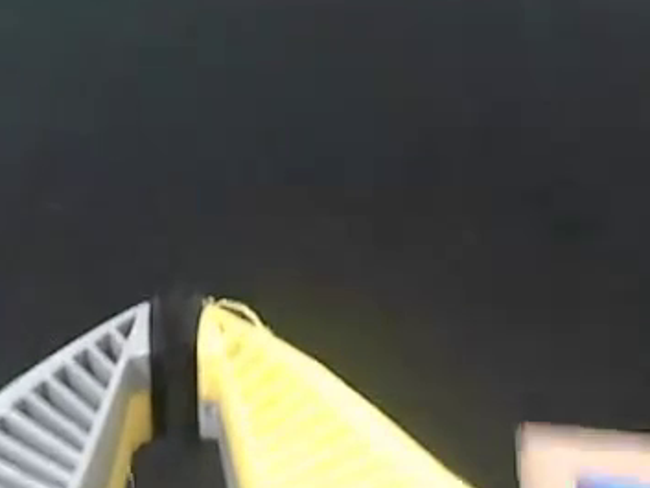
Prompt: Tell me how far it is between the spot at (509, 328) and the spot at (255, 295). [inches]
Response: Around 2.8 inches

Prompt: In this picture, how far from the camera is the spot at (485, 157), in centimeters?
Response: Around 28.5 centimeters

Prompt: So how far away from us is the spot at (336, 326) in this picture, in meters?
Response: Around 0.237 meters

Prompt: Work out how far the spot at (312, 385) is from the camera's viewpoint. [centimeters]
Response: Around 10.9 centimeters

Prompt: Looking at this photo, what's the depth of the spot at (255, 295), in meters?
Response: Around 0.241 meters

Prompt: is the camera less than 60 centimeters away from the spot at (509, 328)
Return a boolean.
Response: True

